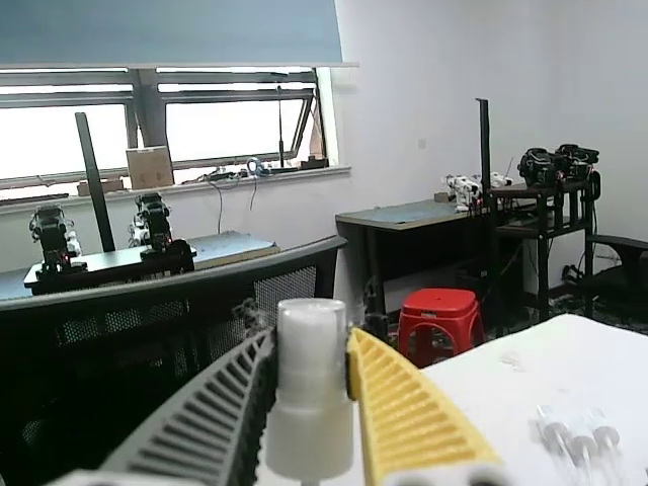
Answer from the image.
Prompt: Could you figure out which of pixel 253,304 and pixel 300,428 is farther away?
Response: Pixel 253,304.

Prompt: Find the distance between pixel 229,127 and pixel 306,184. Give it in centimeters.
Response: Approx. 43 cm.

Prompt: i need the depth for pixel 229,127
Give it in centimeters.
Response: Approx. 208 cm.

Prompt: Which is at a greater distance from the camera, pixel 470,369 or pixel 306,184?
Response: Pixel 306,184.

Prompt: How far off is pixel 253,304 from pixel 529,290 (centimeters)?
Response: Approx. 195 cm.

